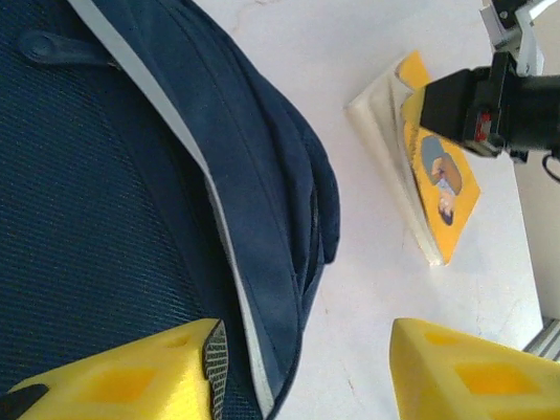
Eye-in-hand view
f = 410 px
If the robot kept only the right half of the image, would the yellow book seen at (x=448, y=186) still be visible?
yes

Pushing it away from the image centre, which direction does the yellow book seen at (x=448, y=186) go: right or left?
right

